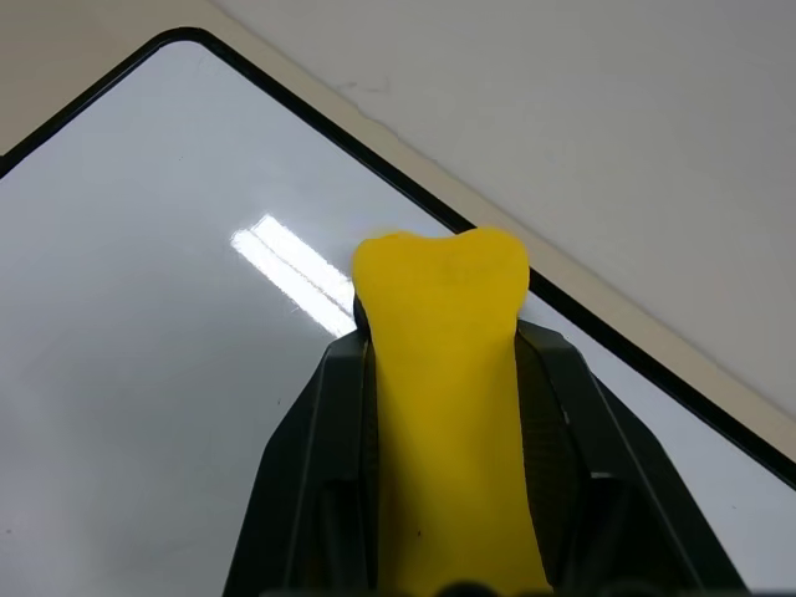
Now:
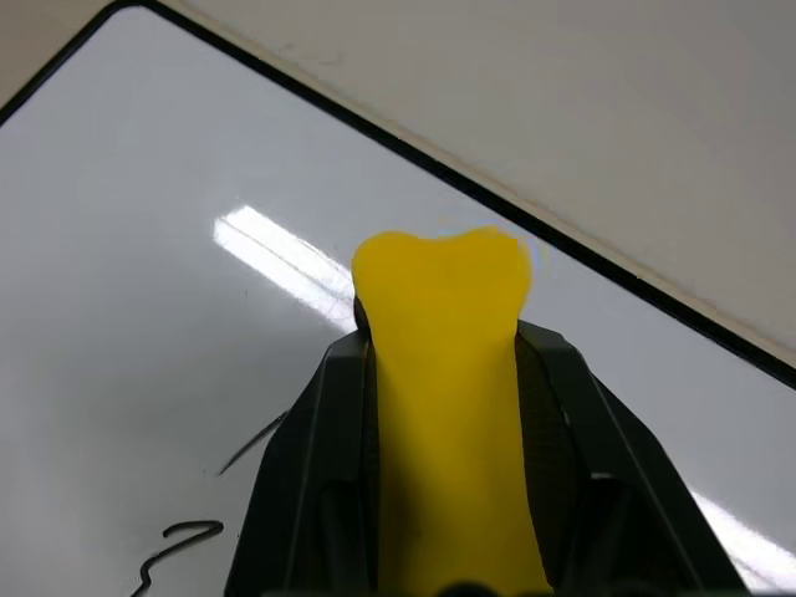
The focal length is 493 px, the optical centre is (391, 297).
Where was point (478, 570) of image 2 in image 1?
moved
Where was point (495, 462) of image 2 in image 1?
moved
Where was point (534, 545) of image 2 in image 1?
on the gripper
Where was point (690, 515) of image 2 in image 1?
on the gripper
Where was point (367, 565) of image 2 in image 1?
on the gripper
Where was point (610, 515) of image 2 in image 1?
on the gripper
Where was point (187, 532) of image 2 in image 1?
out of view
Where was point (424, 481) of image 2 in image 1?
moved
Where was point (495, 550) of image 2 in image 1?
moved
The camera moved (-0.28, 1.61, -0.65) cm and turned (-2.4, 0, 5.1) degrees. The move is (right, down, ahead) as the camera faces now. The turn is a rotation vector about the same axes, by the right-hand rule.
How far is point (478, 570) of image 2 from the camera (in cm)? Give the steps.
Match in image 1: it moved, so can't triangulate
Depth ≈ 8.0 cm
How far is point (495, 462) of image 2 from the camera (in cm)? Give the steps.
Match in image 1: it moved, so can't triangulate
Depth ≈ 8.4 cm
